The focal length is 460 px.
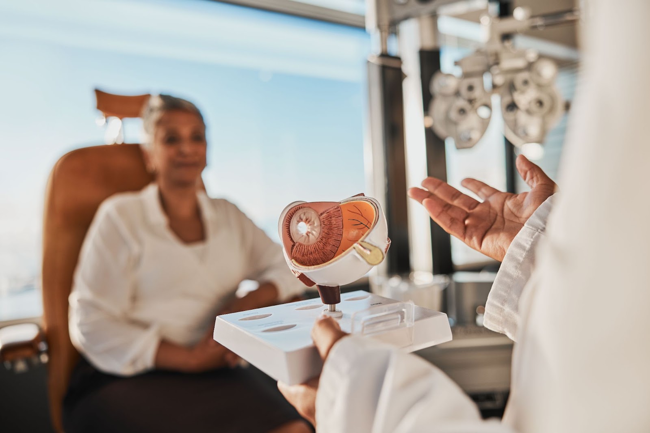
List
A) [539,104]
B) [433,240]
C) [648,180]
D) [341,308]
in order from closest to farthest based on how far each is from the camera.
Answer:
[648,180], [341,308], [539,104], [433,240]

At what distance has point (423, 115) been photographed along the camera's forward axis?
134 cm

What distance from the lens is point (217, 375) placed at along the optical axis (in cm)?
95

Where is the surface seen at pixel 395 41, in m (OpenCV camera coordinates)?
(0.23, -0.58, 1.51)

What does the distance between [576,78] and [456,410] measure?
2.16 m

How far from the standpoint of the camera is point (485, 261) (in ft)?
6.93

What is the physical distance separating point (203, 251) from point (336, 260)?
69 cm

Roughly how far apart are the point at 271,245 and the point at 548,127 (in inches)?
28.1

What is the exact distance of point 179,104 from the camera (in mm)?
1045

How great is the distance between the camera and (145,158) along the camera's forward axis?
119cm

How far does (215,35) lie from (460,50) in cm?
94

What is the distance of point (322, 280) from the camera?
1.32 feet

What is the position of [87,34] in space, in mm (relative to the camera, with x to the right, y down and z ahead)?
(-687, -526, 1328)

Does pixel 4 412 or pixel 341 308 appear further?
pixel 4 412

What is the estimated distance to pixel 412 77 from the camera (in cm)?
142

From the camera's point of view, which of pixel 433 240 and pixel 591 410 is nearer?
pixel 591 410

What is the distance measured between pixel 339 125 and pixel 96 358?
3.49ft

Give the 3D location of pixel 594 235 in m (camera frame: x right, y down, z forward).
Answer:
(0.14, 0.01, 0.24)

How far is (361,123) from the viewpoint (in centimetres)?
169

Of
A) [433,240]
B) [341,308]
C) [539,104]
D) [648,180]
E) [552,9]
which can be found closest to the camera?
[648,180]

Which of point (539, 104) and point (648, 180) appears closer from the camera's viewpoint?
point (648, 180)

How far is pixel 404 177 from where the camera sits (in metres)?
1.31

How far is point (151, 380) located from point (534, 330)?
85 cm
